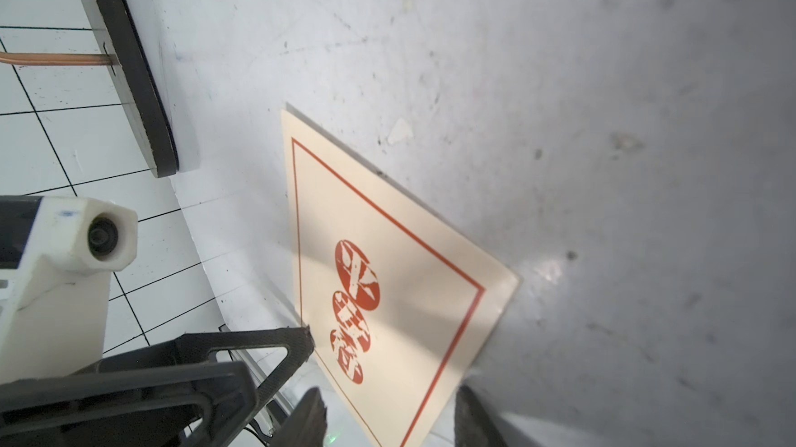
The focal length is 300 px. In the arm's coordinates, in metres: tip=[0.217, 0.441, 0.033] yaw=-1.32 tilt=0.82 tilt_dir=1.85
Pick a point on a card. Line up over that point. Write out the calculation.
Card: pixel (403, 295)
Going straight down, the gripper lands at: (422, 372)
Error right in the image ≈ -0.009 m
Error up in the image ≈ 0.026 m
Image right, in the arm's axes = (cos(yaw), sin(yaw)) = (cos(-1.32), sin(-1.32)) = (0.248, -0.969)
Image up, in the arm's axes = (-sin(yaw), cos(yaw)) = (0.969, 0.248)
Move = error right × image right + error up × image up = -0.009 × (0.248, -0.969) + 0.026 × (0.969, 0.248) = (0.023, 0.015) m
Goal = tip + move = (0.217, 0.441) + (0.023, 0.015) = (0.240, 0.456) m
Distance to move = √(0.023² + 0.015²) = 0.027 m
Lined up before moving (within 0.02 m)? 0.027 ≥ 0.02, so no
